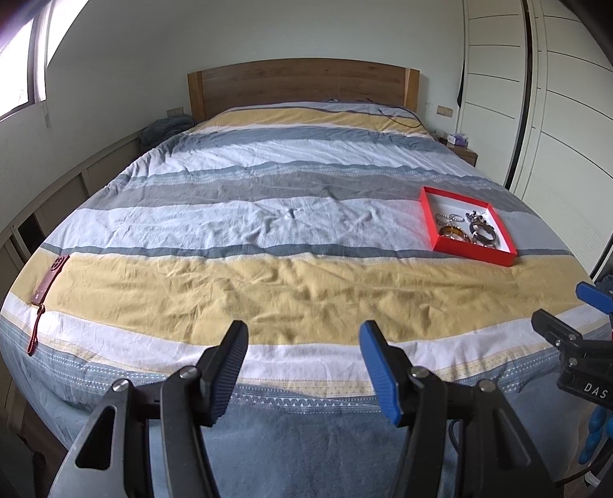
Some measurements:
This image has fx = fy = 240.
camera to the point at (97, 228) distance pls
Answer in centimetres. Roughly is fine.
~47 centimetres
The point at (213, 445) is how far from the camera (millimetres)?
~154 millimetres
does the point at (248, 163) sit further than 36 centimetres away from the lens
Yes
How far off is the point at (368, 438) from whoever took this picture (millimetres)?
~177 millimetres
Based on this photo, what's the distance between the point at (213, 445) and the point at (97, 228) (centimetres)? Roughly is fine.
~61 centimetres
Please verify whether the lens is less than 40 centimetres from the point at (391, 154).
No
